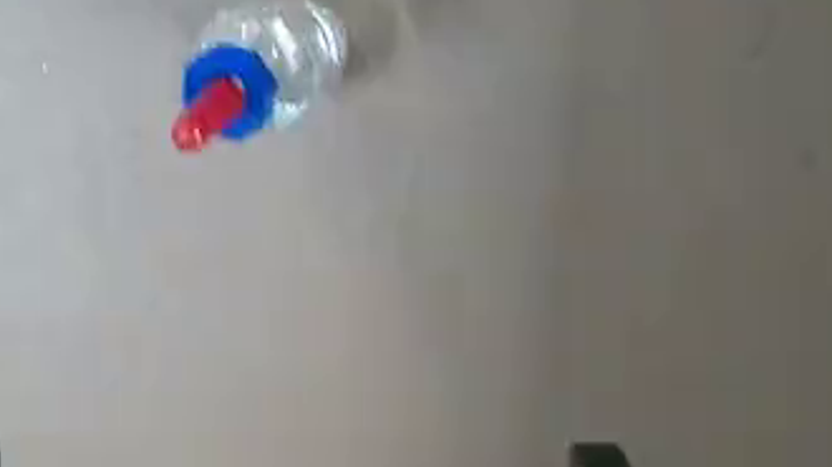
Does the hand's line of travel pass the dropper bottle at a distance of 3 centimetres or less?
No.
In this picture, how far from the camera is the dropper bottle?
Roughly 36.1 centimetres.
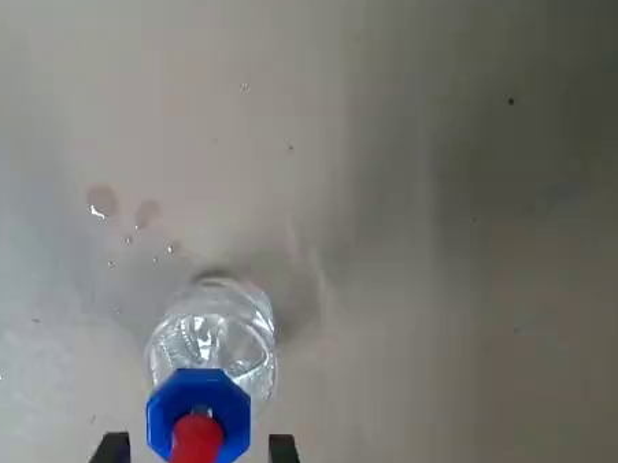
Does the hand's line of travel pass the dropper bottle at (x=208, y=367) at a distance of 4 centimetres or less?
Yes.
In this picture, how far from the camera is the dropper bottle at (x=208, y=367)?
Roughly 18.8 centimetres.
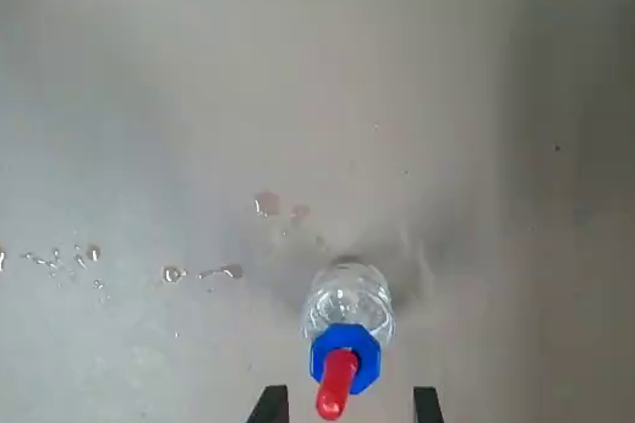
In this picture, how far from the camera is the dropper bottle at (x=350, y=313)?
Roughly 25.4 centimetres.
